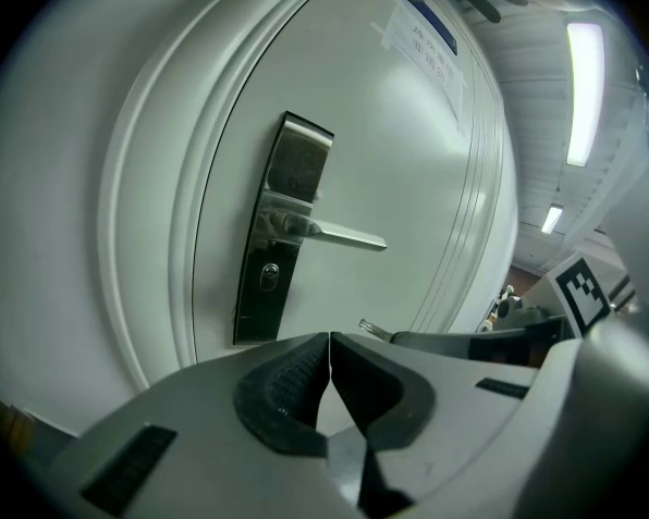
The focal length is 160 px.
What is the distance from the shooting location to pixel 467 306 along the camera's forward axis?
2.314 feet

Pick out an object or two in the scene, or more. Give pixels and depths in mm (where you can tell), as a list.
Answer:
- door (409, 141): 245 mm
- lock plate (281, 236)
- keyhole (269, 276): 205 mm

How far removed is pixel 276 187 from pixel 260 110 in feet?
0.318

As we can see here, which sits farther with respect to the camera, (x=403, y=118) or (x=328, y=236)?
(x=403, y=118)

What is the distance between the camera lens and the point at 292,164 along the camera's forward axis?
0.172m

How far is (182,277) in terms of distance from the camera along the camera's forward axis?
161 millimetres

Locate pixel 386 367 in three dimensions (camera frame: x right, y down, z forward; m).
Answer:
(0.027, 0.047, 0.062)

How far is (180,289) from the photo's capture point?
0.534ft

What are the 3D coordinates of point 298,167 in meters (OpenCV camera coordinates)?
(-0.030, -0.109, 0.176)

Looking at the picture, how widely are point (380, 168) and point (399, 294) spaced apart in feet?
0.933

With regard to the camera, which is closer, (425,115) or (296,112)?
(296,112)

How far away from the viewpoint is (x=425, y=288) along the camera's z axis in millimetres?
436

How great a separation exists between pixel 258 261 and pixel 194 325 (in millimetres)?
135

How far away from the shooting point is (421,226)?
0.335 metres

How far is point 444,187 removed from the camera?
0.336m

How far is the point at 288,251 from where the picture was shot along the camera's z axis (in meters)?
0.205

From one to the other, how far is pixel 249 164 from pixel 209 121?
0.067 meters

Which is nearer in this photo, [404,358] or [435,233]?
[404,358]
